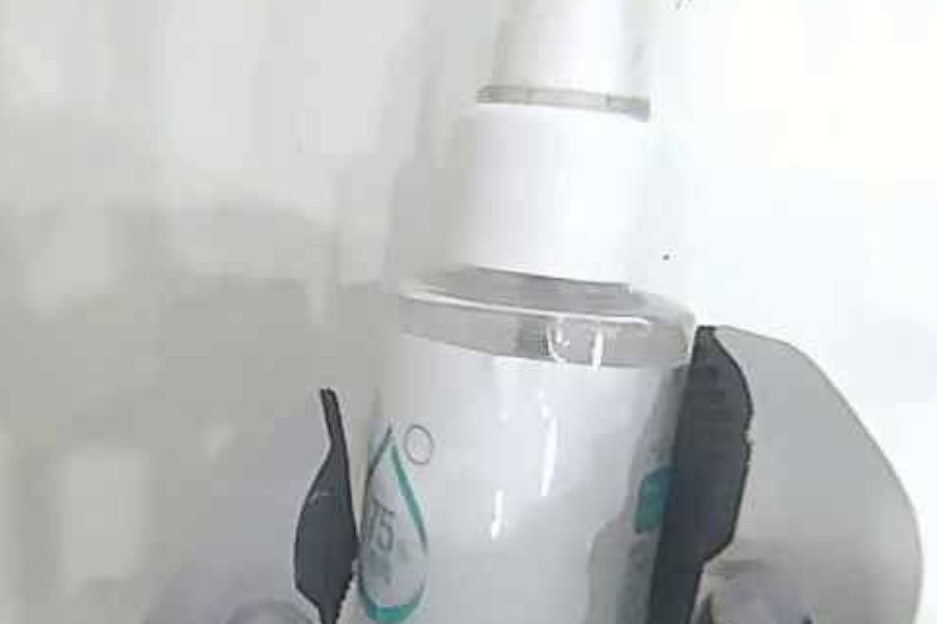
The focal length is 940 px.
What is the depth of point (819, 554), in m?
0.094
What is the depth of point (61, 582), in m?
0.171
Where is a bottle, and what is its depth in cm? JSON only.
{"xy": [523, 409], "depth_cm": 10.2}
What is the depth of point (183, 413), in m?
0.163
